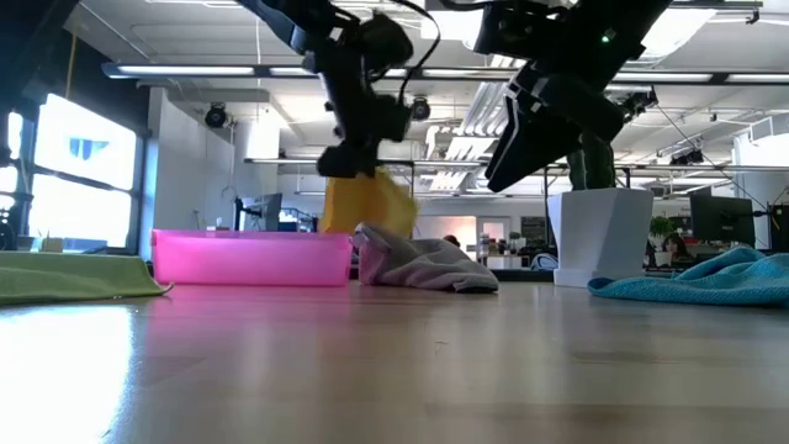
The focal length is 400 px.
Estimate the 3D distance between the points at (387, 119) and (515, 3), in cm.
29.8
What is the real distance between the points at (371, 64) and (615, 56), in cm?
33.7
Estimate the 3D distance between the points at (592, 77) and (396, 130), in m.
0.295
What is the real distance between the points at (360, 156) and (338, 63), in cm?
12.2
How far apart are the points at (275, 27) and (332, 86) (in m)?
0.105
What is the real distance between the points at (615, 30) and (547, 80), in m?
0.087
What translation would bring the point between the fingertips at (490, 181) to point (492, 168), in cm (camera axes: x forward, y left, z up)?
1.2, -0.5, 1.4
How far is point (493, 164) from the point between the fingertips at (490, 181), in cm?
2.1
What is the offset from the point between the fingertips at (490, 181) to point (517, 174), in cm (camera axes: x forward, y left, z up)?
-3.3, -1.4, 0.3
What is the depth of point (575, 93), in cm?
24.0
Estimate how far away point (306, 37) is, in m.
0.511
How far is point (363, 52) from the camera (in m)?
0.543
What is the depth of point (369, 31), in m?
0.546
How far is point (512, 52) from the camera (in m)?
0.299
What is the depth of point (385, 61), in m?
0.549
